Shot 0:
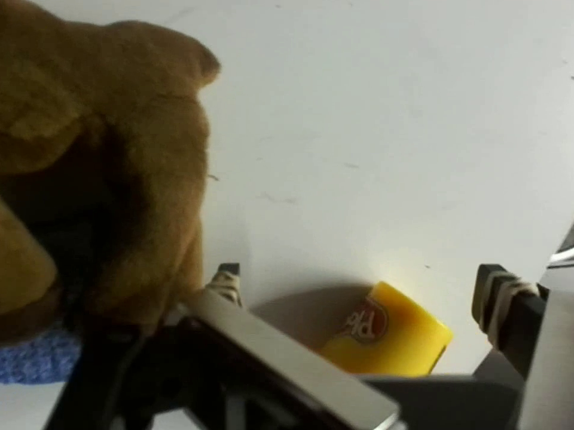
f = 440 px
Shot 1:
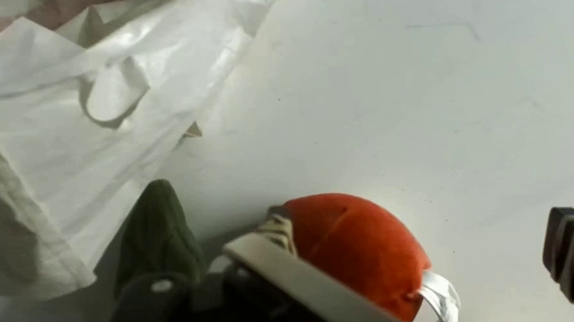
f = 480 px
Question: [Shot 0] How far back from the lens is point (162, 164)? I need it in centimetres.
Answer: 13.0

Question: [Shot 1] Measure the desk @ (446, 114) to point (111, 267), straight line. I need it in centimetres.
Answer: 19.6

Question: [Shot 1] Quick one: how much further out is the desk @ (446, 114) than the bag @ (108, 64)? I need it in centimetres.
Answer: 9.1

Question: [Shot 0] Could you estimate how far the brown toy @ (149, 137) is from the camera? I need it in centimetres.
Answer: 12.9

